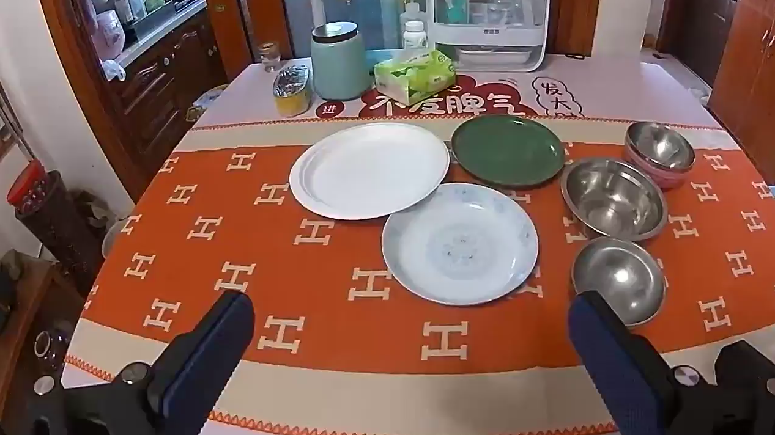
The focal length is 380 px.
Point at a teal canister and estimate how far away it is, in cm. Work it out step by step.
Location: (338, 59)
Opposite edges: (312, 65), (366, 57)
Size in the image = √((366 − 312)² + (65 − 57)²) = 55 px
Actual size ≈ 10.3 cm
Distance = focal length × actual size ÷ size in the image = 380 × 10.3 ÷ 55 = 71.2 cm
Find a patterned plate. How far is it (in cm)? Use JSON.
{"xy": [460, 242], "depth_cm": 44.1}
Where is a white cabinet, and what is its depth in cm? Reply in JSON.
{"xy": [488, 3], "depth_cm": 70.4}
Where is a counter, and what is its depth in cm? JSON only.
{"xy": [312, 391], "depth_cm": 32.0}
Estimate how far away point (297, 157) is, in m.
0.59
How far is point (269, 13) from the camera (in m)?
0.83
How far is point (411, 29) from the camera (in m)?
0.76
